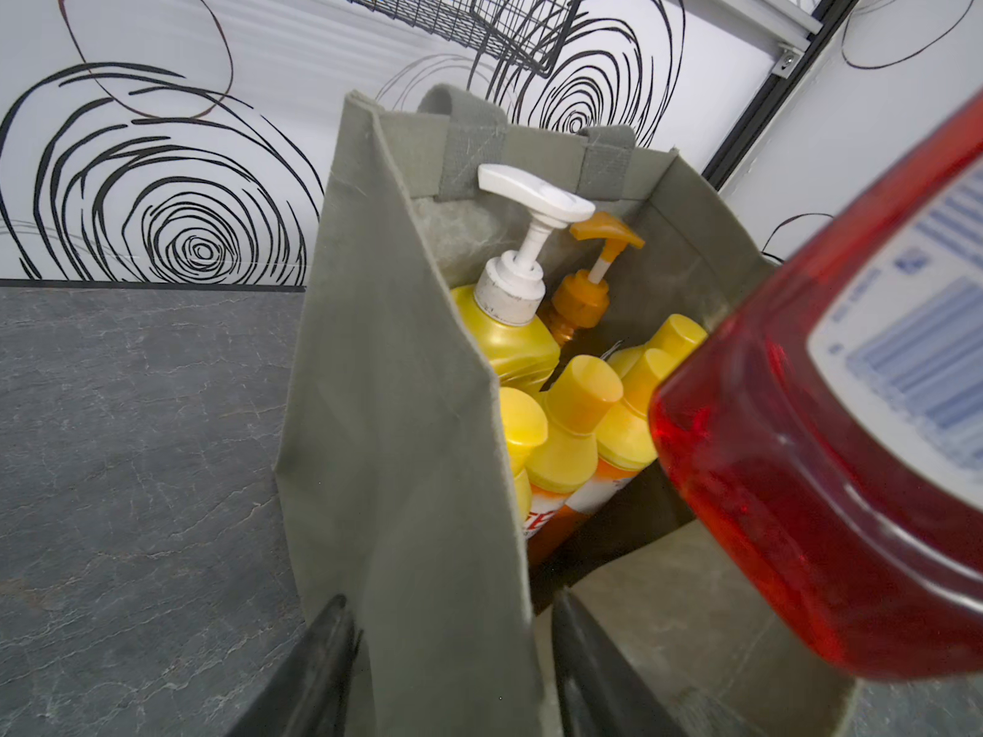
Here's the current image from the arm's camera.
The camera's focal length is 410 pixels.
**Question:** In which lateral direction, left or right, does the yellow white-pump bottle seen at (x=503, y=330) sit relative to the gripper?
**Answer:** Right, that's it.

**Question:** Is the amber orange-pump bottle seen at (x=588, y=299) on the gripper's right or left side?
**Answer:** It's right for the amber orange-pump bottle seen at (x=588, y=299).

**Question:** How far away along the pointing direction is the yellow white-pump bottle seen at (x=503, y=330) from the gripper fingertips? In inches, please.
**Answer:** That'd be 5.7 in.

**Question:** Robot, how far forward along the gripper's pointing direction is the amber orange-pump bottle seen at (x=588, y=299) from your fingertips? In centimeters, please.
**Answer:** Looks like 20.4 cm.

